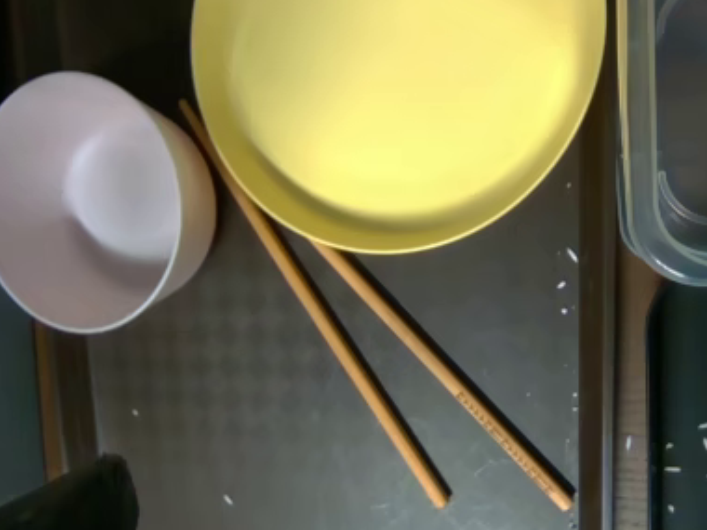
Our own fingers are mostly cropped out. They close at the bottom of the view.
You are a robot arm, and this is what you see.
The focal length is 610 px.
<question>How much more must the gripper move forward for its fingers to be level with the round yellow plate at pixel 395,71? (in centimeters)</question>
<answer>Around 22.1 cm.</answer>
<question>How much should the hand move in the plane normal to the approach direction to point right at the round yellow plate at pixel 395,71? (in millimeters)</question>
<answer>Left: 15 mm, up: 48 mm.</answer>
